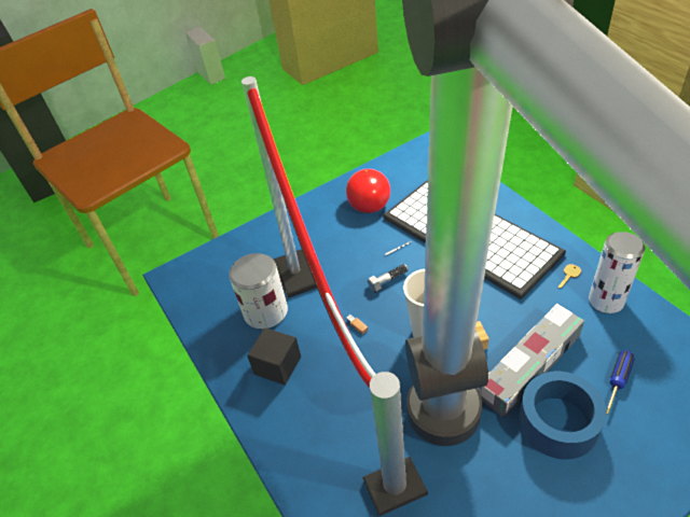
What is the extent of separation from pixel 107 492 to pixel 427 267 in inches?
62.23

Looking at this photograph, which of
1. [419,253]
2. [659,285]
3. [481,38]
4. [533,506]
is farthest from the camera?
[659,285]

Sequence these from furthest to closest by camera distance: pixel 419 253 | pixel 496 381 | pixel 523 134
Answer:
pixel 523 134, pixel 419 253, pixel 496 381

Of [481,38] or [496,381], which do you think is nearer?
[481,38]

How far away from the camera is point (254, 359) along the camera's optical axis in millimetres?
898

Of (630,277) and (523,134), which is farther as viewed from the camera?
(523,134)

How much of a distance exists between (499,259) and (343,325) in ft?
1.295

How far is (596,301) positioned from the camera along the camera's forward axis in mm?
942

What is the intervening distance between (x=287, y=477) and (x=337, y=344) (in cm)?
22.3

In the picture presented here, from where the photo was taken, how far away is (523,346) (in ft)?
2.879

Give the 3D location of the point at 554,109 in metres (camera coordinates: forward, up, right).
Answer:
(0.323, 0.079, 0.111)

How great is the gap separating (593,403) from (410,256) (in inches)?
15.59

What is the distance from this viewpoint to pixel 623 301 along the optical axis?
92.9 centimetres

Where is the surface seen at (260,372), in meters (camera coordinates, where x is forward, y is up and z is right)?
(0.923, -0.172, -0.128)

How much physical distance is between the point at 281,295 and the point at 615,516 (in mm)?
553

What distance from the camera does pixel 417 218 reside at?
3.654 ft

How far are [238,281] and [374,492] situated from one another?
0.362m

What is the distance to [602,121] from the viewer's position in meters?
0.304

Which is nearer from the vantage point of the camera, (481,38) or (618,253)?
(481,38)

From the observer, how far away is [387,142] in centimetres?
280.1

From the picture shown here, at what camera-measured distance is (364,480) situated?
796 millimetres

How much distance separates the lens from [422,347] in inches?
29.05

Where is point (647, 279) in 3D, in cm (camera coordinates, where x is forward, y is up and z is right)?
(212.1, -7.3, 105.1)
